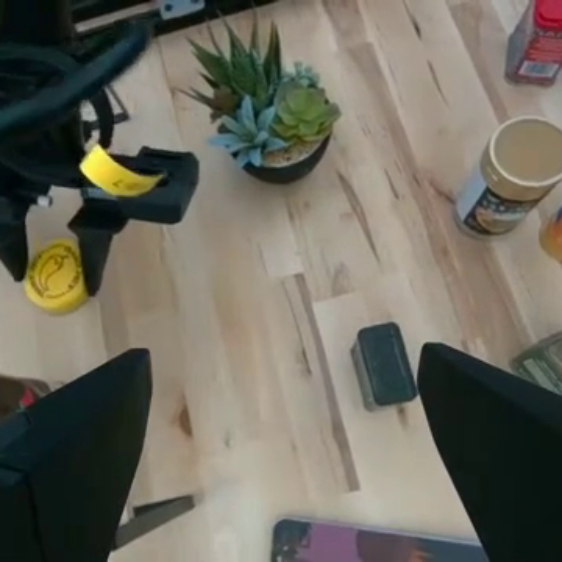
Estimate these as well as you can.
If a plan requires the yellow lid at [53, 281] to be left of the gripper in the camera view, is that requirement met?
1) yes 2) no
1
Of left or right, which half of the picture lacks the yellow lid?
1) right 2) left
1
